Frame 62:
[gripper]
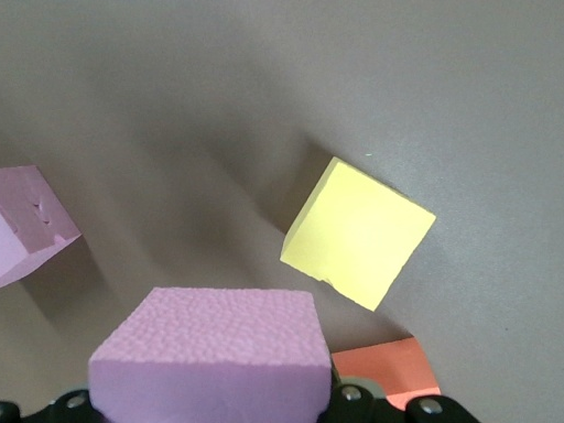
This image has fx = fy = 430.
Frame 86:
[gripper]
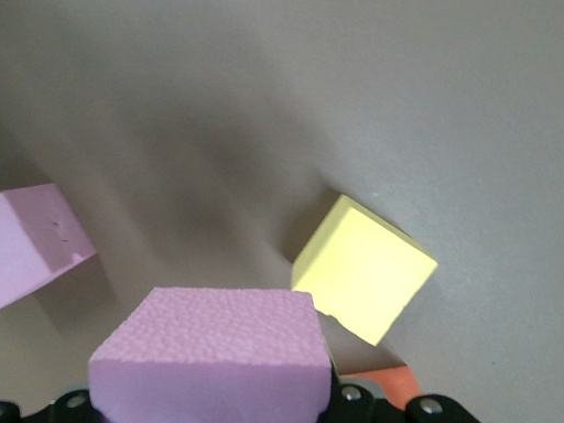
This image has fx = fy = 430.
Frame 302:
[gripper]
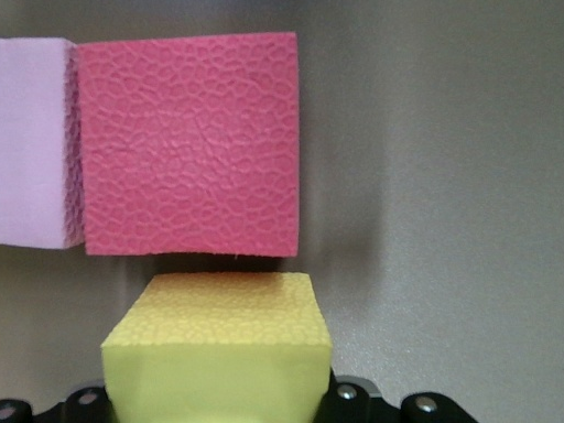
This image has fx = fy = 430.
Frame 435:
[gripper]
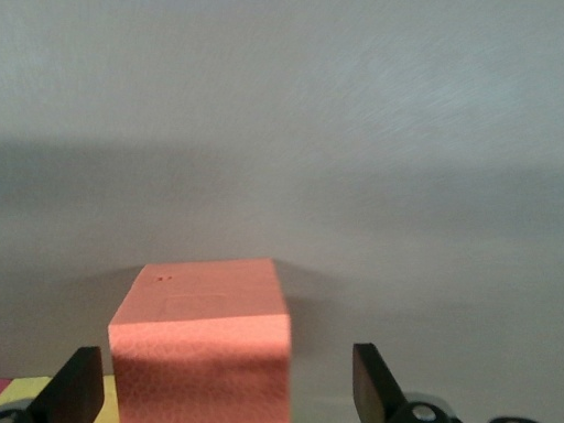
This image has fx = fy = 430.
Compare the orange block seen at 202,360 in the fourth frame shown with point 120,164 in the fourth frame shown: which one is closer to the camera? The orange block seen at 202,360 in the fourth frame shown
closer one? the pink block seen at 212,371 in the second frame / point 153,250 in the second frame The pink block seen at 212,371 in the second frame
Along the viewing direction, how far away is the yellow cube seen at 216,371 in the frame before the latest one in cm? 11cm
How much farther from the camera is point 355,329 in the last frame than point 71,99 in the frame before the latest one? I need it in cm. 9cm
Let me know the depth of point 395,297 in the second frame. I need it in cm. 25cm
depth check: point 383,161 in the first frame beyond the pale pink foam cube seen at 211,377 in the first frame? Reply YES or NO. YES
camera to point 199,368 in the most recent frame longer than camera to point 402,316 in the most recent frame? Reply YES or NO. NO
